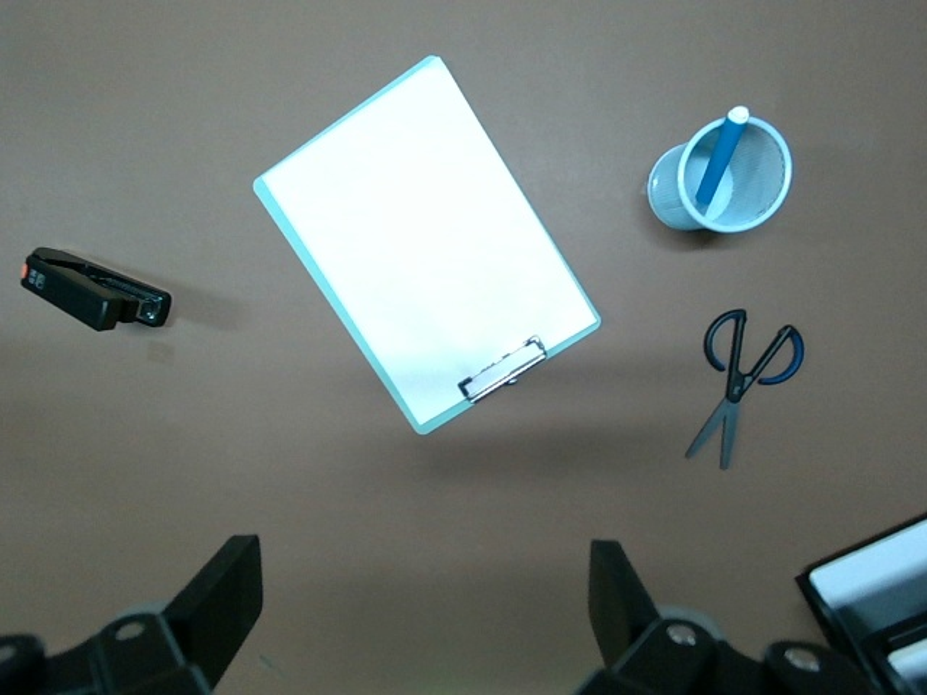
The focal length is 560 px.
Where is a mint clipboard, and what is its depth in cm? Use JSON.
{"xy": [400, 209], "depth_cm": 55.3}
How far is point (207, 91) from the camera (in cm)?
54.7
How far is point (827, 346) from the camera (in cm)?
55.1
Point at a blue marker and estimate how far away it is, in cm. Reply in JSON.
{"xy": [732, 129], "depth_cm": 42.4}
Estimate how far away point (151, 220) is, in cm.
56.9
